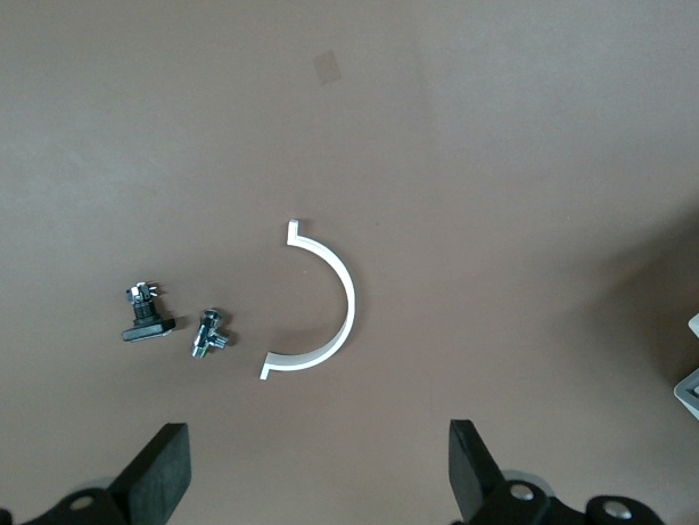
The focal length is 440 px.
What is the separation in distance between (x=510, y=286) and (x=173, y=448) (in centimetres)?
45.3

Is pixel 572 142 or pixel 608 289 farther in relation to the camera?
pixel 608 289

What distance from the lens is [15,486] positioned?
23.18 inches

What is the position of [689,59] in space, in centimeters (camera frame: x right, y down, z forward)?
(35.3, -21.0, 45.6)

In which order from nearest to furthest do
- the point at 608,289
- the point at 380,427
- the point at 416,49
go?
the point at 416,49 → the point at 608,289 → the point at 380,427

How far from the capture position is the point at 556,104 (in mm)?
467

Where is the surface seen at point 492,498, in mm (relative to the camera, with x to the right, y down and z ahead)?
(34, 57, 105)

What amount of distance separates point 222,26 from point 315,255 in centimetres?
25.9

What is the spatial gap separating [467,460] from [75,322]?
21.60 inches

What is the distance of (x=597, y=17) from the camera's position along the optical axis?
0.447 m

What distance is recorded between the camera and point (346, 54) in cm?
45.8

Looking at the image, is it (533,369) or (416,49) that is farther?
(533,369)

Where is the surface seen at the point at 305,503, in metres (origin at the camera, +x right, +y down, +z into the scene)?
(-0.059, 0.328, 0.593)

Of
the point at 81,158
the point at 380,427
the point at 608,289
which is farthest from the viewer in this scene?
the point at 380,427

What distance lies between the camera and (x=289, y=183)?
19.30 inches

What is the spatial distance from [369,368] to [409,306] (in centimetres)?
9.3

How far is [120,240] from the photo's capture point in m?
0.507

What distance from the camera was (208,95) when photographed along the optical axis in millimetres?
468

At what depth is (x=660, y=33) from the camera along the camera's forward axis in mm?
450

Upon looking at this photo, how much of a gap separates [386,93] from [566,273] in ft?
0.955

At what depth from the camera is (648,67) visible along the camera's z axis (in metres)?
0.458

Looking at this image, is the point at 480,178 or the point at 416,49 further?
the point at 480,178

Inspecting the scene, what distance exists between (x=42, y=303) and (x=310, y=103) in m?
0.398
